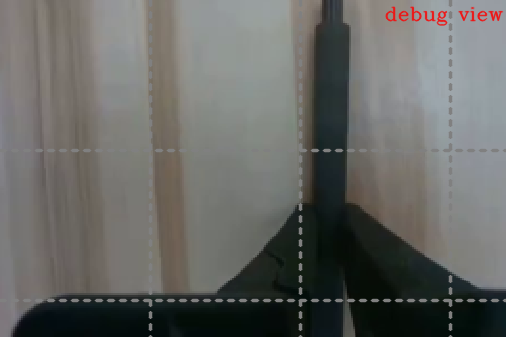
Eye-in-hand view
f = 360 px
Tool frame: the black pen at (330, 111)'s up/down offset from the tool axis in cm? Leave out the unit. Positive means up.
+3.4

